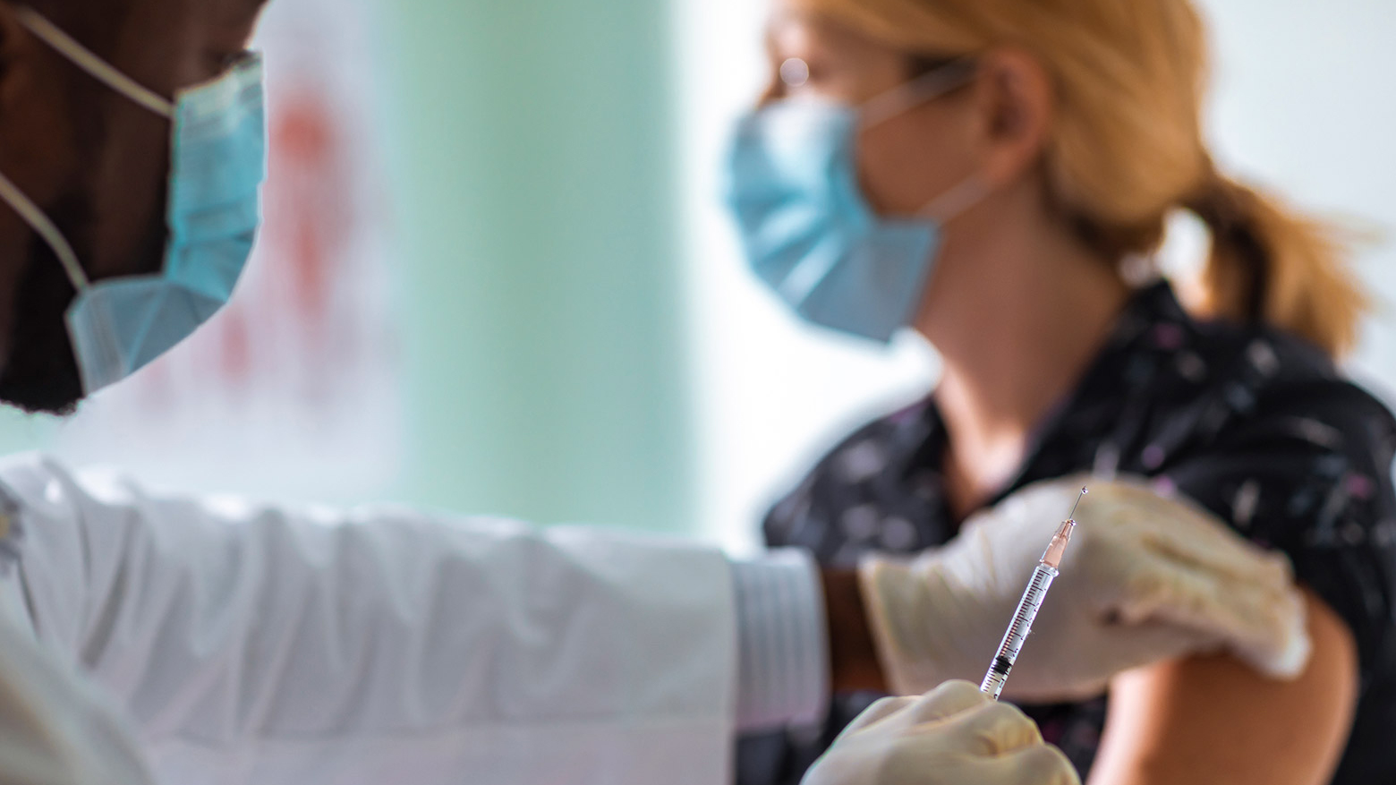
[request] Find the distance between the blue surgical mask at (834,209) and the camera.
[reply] 1.013 m
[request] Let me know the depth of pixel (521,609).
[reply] 0.794 m
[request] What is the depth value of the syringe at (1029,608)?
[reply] 0.637 m
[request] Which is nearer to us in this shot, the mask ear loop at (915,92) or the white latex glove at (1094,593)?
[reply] the white latex glove
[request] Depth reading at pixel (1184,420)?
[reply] 0.871 m
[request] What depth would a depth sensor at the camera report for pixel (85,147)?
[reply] 0.684 m
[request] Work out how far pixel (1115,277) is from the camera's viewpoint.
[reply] 0.977 m
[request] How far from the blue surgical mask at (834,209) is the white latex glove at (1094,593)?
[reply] 0.333 m
